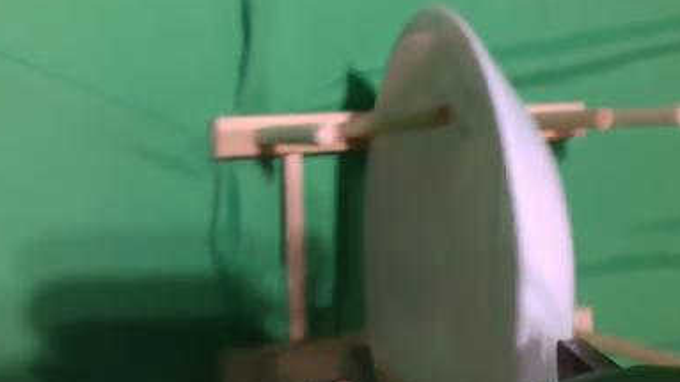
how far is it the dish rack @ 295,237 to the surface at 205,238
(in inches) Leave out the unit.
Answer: 1.8
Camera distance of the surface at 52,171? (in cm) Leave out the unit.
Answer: 36.5
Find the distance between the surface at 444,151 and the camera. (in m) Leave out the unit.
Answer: 0.316
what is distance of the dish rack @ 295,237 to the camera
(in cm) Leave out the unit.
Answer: 40.0
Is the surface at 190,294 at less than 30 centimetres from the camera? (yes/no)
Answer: No.
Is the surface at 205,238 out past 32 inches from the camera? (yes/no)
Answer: No.
